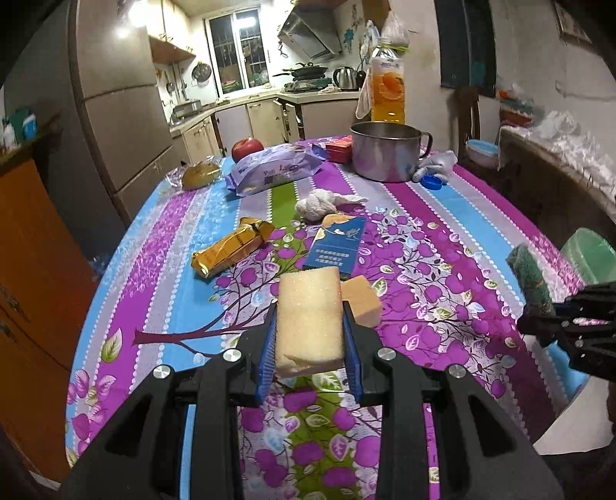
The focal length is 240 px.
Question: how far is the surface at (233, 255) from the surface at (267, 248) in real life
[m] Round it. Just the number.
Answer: 0.05

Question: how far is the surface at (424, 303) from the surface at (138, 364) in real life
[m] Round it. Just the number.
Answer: 0.32

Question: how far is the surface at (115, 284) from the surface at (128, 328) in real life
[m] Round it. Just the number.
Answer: 0.12

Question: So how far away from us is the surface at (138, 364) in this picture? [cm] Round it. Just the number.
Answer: 19

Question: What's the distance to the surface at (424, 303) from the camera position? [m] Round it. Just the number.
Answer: 0.22

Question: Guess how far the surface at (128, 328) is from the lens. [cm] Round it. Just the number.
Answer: 23

